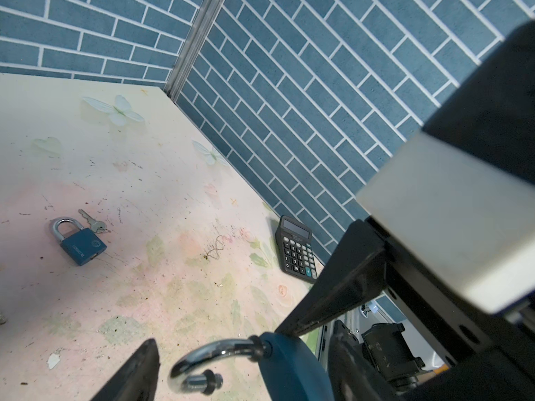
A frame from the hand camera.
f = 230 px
<question>Which edge of the photo, left or right, is the small blue padlock at (83,246) nearer to?</question>
<answer>left</answer>
<question>If the picture stays fixed, which way must the frame move to put the key at (97,225) in the centre, right or left?</question>
<answer>left</answer>
<question>Scanning sideways across the image, starting from which edge, left or right, would the key at (97,225) turn up later?</question>
<answer>right</answer>
